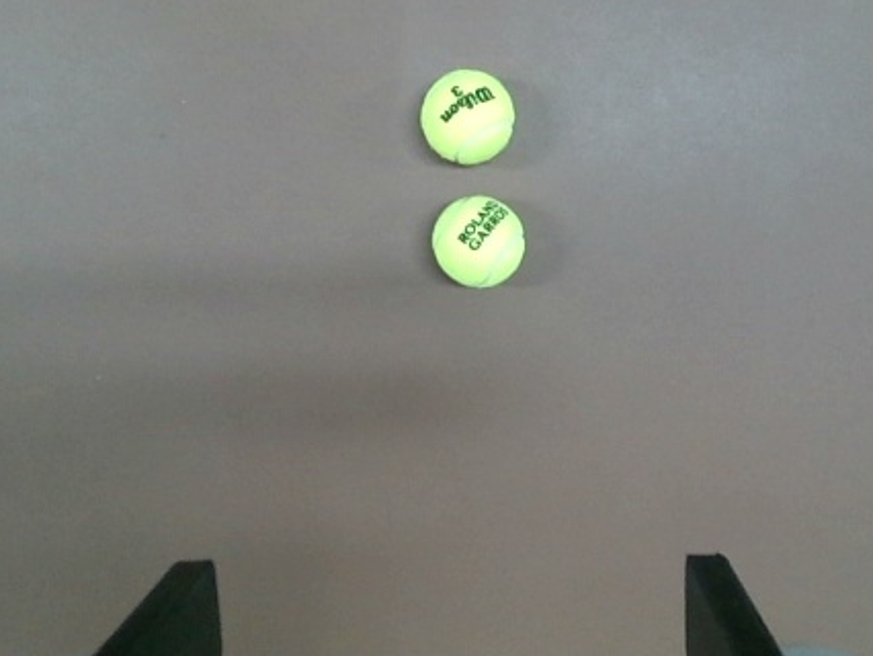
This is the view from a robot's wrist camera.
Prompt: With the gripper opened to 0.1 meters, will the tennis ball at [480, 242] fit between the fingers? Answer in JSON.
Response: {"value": true}

